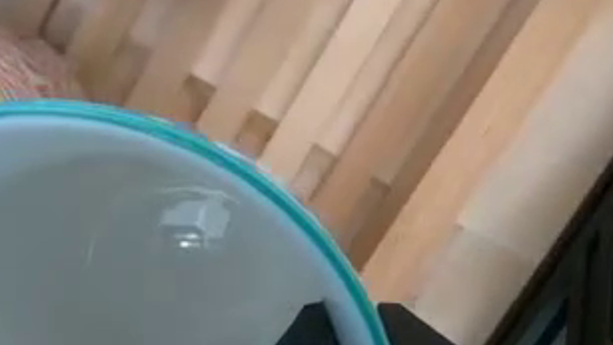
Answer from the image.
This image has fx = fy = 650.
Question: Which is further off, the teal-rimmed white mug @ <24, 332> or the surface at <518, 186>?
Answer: The surface at <518, 186>.

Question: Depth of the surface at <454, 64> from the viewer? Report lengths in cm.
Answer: ~25.3 cm.

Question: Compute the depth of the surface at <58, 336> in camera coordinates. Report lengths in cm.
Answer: ~13.0 cm.

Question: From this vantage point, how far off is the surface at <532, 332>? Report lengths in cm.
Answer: ~26.3 cm.

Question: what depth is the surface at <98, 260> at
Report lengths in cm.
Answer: ~13.0 cm.

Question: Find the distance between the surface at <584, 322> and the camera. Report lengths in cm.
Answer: ~23.1 cm.

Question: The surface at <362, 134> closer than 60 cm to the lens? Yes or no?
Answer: Yes.

